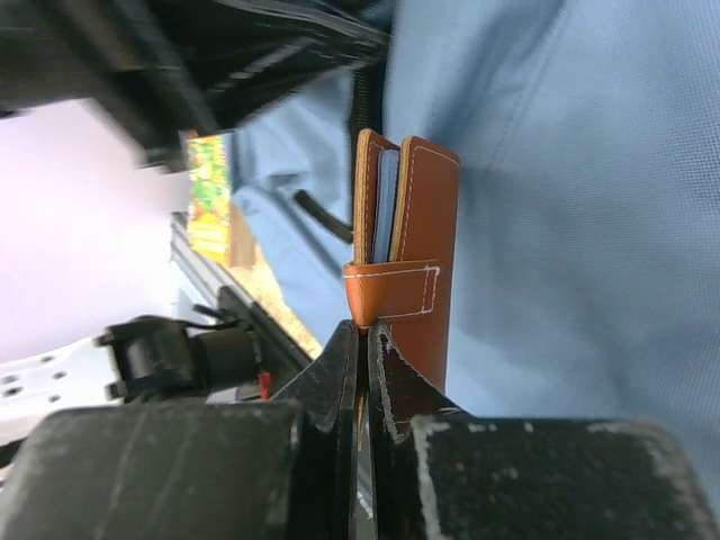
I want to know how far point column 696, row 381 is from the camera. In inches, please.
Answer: Approx. 6.2 inches
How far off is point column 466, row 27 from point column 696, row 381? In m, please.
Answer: Approx. 0.156 metres
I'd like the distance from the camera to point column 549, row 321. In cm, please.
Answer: Approx. 20.2 centimetres
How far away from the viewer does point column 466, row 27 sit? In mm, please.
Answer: Approx. 167 millimetres
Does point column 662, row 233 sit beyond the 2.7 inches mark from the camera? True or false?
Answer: True
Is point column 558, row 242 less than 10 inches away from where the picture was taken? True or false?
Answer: True
